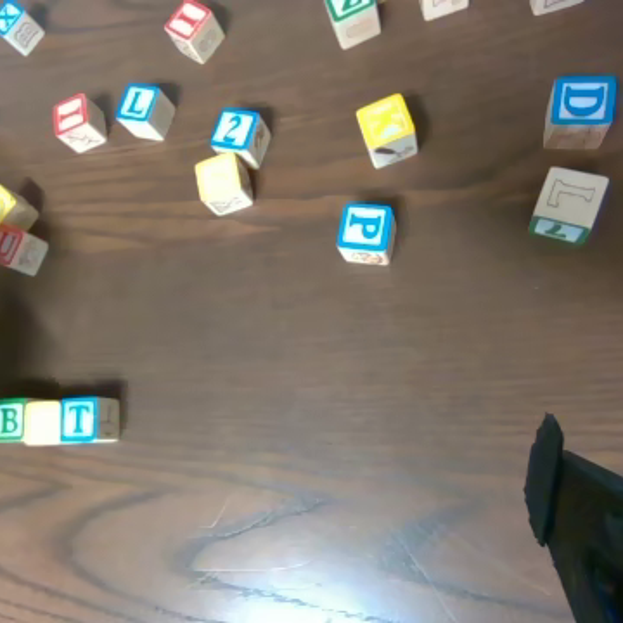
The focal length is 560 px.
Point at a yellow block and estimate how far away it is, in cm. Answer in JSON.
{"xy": [383, 118], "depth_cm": 35.3}
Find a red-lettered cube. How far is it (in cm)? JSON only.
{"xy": [18, 251], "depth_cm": 44.0}
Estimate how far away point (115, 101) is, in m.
0.48
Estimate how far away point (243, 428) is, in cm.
37.4
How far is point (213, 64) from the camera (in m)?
0.45
